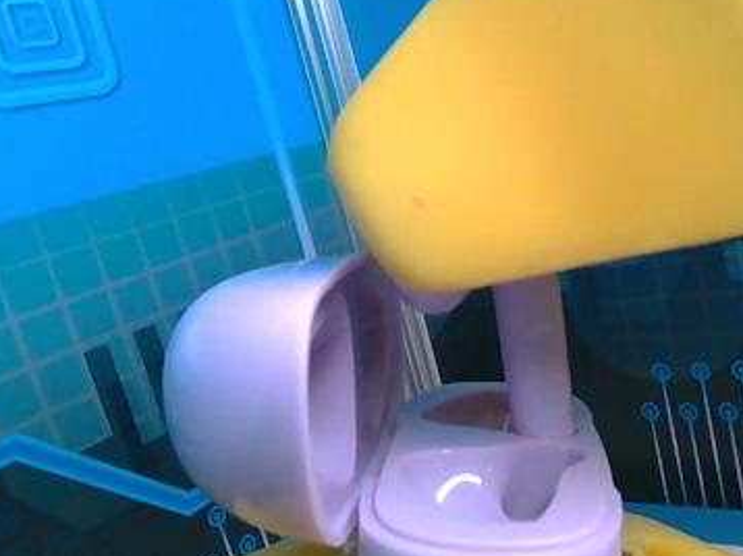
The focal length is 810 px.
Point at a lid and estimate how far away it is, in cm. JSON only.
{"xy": [283, 388], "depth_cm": 5.7}
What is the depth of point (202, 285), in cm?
68.5
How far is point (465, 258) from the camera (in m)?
0.06
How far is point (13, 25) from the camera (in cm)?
57.4
